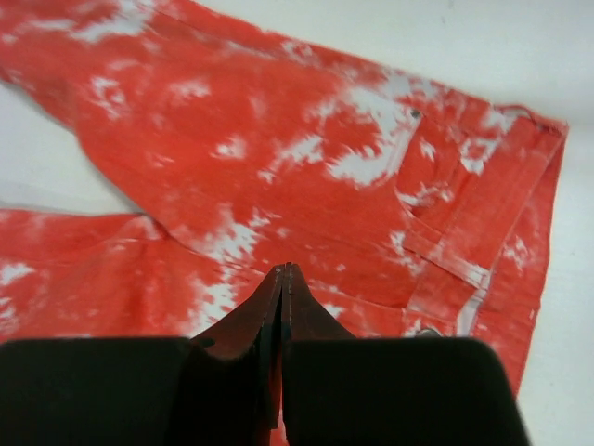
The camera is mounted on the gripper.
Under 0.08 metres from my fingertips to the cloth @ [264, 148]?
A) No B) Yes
A) No
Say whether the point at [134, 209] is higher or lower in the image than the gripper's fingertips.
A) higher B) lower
A) higher
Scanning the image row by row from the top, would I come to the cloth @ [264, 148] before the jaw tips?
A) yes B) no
A) yes
